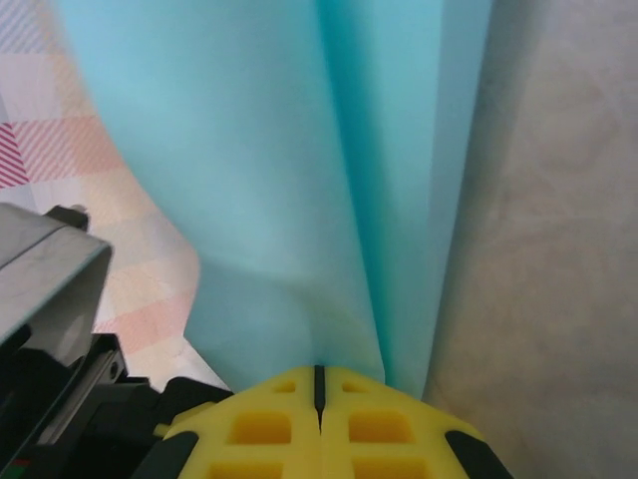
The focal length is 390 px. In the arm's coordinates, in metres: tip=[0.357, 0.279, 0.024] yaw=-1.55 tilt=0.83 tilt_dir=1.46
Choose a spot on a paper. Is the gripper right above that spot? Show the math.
Paper: pixel (299, 179)
Going straight down, the gripper lands at: (344, 373)
Gap right in the image ≈ -0.012 m
Gap up in the image ≈ 0.047 m
Image right, in the arm's axes = (cos(yaw), sin(yaw)) = (cos(-1.55), sin(-1.55)) = (0.021, -1.000)
Image up, in the arm's axes = (-sin(yaw), cos(yaw)) = (1.000, 0.021)
Move = gap right × image right + gap up × image up = -0.012 × (0.021, -1.000) + 0.047 × (1.000, 0.021) = (0.047, 0.013) m
New position = tip + move = (0.357, 0.279) + (0.047, 0.013) = (0.404, 0.292) m
Distance to move = √(0.047² + 0.013²) = 0.049 m
Lined up (within 0.02 m)? 0.049 ≥ 0.02, so no
